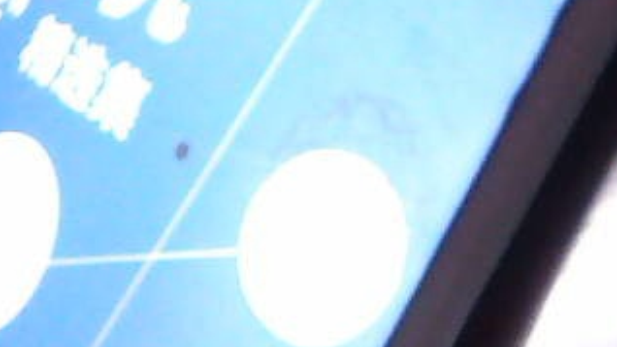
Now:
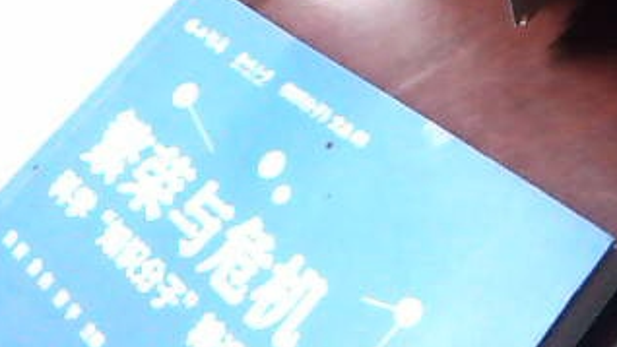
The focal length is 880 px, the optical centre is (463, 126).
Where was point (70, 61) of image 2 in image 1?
out of view
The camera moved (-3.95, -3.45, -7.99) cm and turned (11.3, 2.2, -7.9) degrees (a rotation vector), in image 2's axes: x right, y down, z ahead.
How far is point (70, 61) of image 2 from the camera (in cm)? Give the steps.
Same point in image 1: out of view, so can't triangulate
Depth by eye ≈ 29.1 cm
